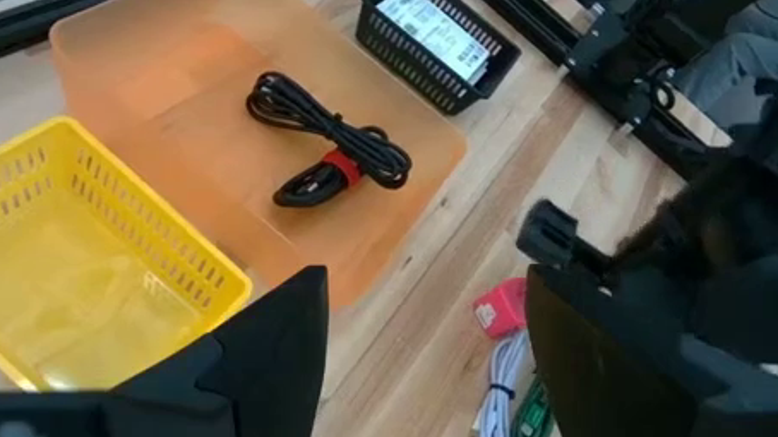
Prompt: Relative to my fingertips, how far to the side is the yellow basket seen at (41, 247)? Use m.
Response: 0.212 meters to the left.

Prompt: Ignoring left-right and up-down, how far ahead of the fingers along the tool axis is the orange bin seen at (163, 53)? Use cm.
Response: 35.5 centimeters.

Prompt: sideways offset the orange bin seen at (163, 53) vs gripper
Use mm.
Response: 186 millimeters to the left.

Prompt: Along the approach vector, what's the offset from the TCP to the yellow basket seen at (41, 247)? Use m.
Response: 0.199 meters.

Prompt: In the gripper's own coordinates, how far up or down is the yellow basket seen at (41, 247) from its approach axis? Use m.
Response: 0.086 meters down.

